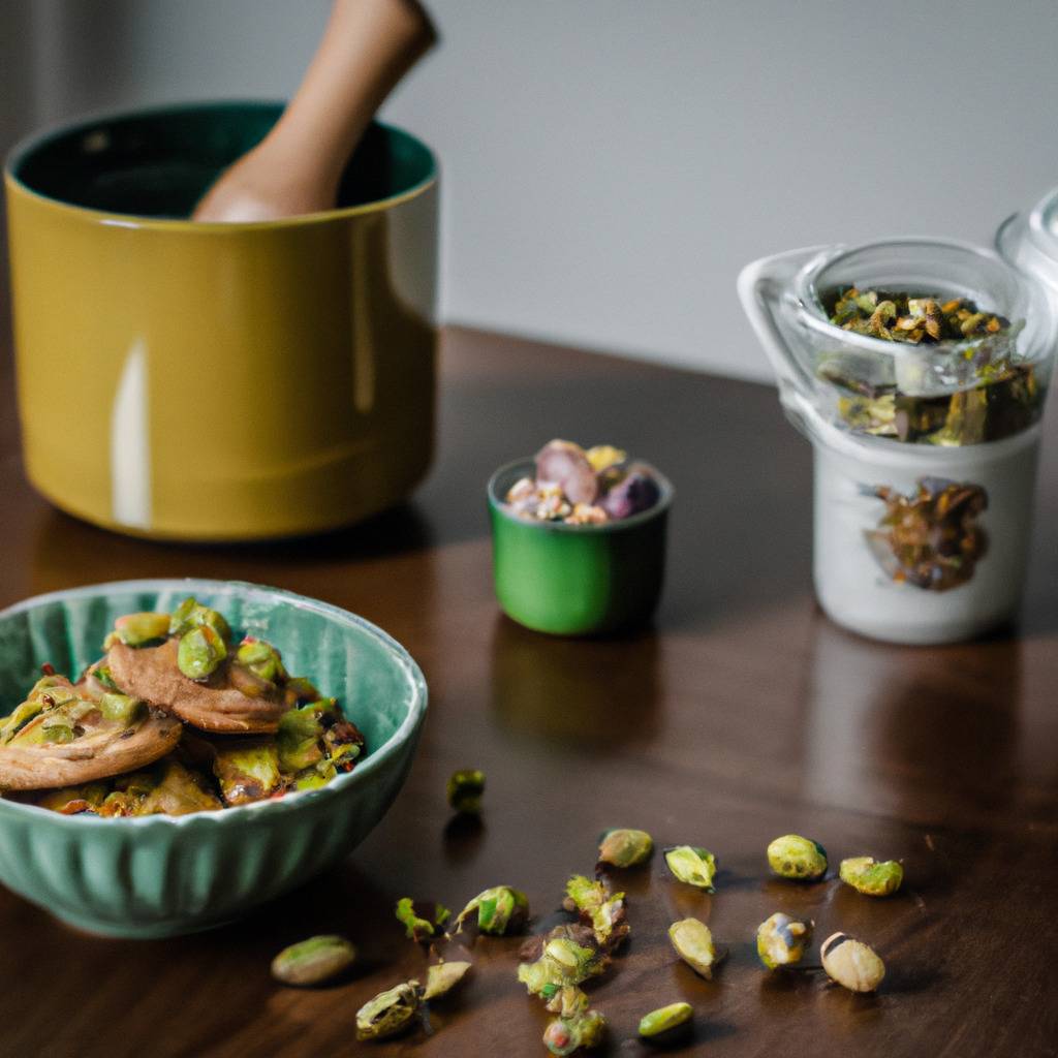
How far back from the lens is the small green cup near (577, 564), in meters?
0.700 meters.
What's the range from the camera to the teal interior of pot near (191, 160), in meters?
0.798 meters.
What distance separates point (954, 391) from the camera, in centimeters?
66.9 centimeters.
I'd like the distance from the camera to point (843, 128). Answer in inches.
36.9 inches.
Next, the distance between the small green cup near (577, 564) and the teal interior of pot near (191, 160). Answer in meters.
0.194 meters.
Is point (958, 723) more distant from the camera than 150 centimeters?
No.
